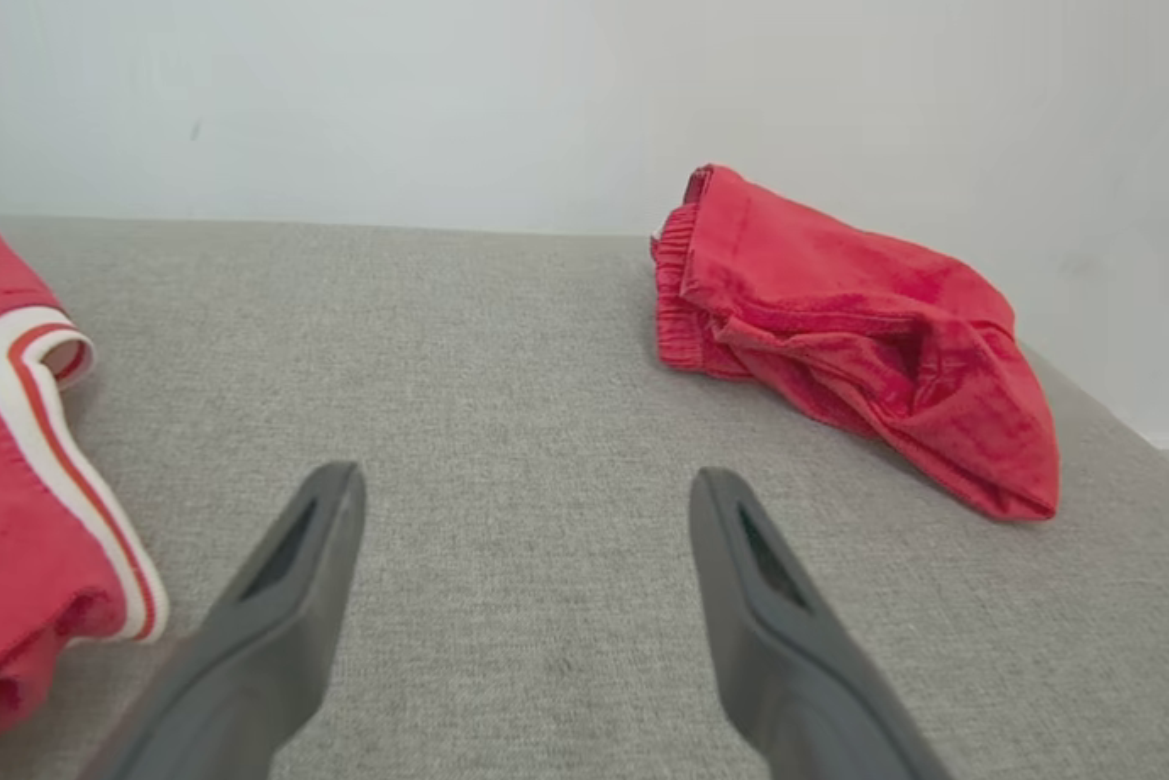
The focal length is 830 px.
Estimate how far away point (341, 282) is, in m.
0.358
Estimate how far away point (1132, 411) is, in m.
0.818
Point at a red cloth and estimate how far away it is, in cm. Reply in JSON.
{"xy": [812, 306], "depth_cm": 28.0}
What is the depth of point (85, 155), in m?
0.568
